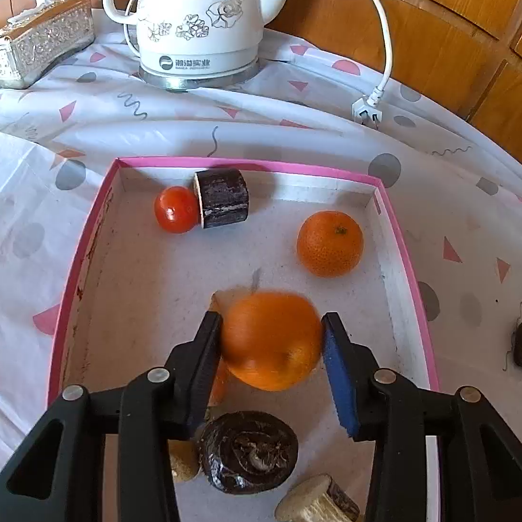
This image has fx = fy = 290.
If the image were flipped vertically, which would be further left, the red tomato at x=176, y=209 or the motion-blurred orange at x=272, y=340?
the red tomato
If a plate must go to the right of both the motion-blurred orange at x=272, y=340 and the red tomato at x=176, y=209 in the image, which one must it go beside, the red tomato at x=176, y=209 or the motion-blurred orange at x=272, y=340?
the motion-blurred orange
